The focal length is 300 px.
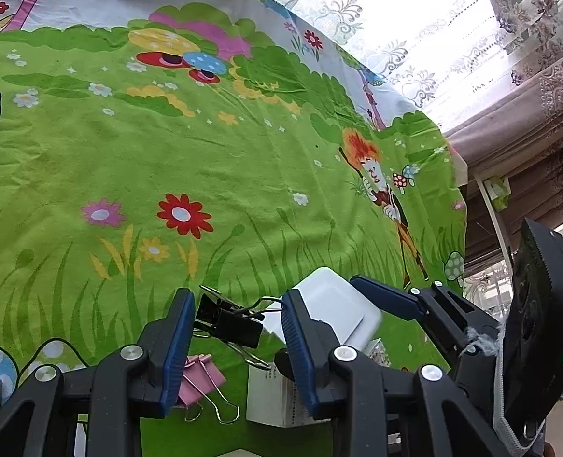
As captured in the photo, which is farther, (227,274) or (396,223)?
(396,223)

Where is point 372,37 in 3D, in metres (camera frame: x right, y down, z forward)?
(0.224, -0.425, 0.554)

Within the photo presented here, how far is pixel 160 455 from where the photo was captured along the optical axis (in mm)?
122

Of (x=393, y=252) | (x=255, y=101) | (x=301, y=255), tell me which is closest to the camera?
(x=301, y=255)

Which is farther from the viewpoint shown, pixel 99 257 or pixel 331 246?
pixel 331 246

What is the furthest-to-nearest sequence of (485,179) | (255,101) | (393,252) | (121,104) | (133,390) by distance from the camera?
1. (485,179)
2. (393,252)
3. (255,101)
4. (121,104)
5. (133,390)

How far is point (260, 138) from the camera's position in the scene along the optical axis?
0.296 meters

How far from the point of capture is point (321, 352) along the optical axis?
0.087m

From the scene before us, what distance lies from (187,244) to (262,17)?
38.9 cm

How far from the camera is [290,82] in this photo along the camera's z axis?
387 millimetres

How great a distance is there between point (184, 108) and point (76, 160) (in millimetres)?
117

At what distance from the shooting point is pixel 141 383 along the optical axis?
2.68 inches

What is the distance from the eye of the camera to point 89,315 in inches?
5.18

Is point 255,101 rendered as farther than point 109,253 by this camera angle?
Yes

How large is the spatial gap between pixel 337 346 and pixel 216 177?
0.178 meters

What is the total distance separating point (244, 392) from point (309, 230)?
15.9cm

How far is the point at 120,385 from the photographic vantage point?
61mm

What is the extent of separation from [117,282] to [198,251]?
61mm

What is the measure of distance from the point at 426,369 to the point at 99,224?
17.9 cm

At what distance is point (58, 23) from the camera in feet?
0.586

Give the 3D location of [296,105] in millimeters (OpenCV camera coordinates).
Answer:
(23, -163, 376)

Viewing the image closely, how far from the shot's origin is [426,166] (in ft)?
1.687

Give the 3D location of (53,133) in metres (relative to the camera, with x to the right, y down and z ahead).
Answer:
(-0.152, -0.065, 0.151)
